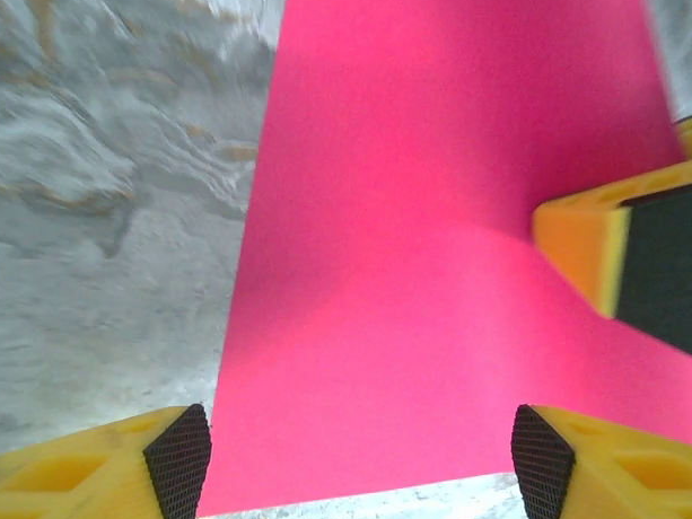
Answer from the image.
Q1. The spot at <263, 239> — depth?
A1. 12.7 centimeters

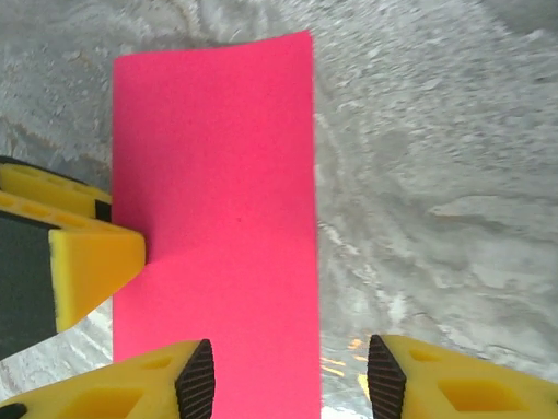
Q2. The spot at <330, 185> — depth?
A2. 14.9 centimeters

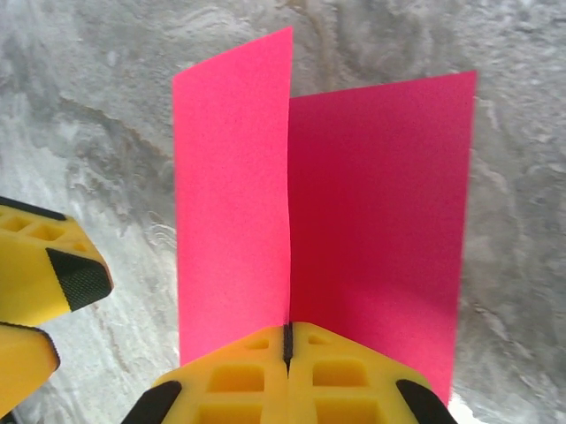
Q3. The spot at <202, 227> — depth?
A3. 17.0 centimeters

